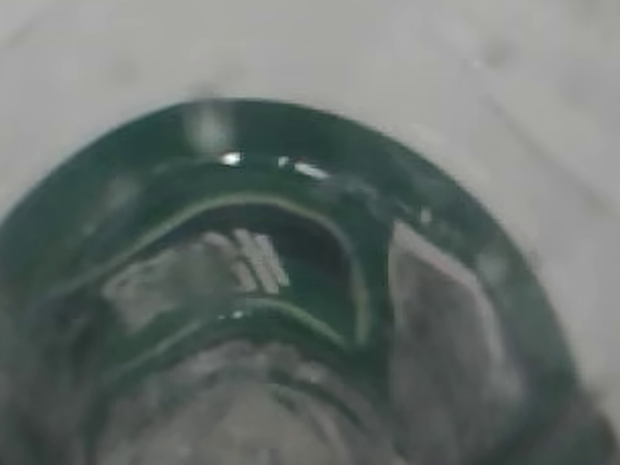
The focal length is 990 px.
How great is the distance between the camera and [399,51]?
281mm

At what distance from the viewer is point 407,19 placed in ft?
0.954

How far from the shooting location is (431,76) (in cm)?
27.3

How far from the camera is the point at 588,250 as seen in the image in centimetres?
22.0

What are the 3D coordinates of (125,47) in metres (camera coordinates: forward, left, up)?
(0.281, 0.053, 0.053)

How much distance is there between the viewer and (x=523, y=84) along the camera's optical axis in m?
0.266

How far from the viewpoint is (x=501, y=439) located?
0.089m

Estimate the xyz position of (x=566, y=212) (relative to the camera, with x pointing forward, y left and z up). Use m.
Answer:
(0.230, -0.057, 0.005)

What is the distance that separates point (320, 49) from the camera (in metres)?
0.286

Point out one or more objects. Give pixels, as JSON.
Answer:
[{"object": "green label", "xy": [246, 258]}]

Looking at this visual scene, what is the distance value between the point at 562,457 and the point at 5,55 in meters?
0.221

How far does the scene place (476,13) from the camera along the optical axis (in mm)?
291
